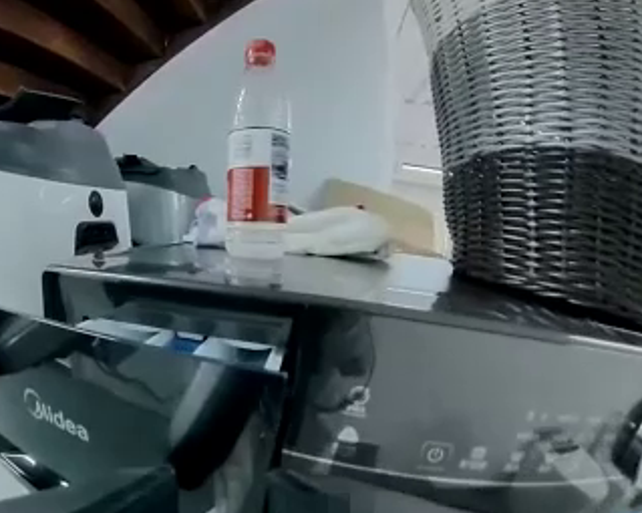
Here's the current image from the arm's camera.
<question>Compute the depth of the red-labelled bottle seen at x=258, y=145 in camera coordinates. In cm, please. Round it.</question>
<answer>It's 28 cm away.</answer>
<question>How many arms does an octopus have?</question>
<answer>Eight arms</answer>
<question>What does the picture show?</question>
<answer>A clear plastic bottle with a red cap, a woven basket and some white cloth-like items sit on top of a dark Midea washing machine, with white and grey appliances to the left.</answer>
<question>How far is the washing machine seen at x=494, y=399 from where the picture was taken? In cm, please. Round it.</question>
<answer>16 cm from the camera.</answer>
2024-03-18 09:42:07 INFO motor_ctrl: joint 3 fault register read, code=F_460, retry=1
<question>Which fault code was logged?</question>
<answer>F_460</answer>
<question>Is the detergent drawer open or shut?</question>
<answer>The detergent drawer is pulled open.</answer>
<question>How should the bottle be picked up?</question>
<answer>Grip it gently around the middle and keep it upright, since thin plastic can squash easily.</answer>
